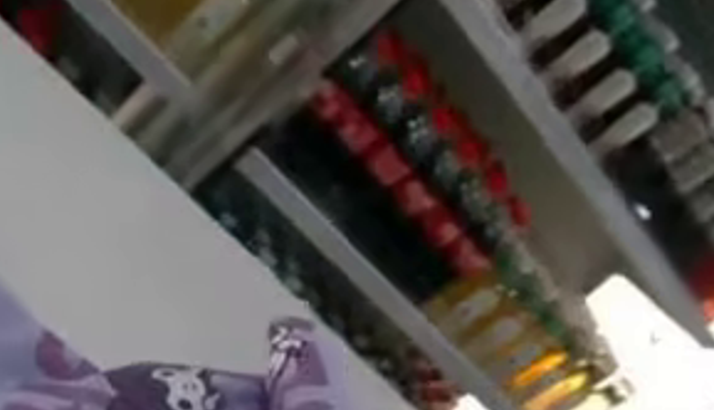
Guess how far the point at (184,53) is from the lens. Use m.
Answer: 1.07 m.
What's the z-distance of the point at (626,258) from the camera? Use m.
Answer: 1.77 m from the camera.
The point at (626,258) is how far from the point at (171,146)? Use m.
Answer: Just about 1.10 m.
What's the camera's distance to the point at (384,253)? Use m.
Answer: Around 1.29 m.
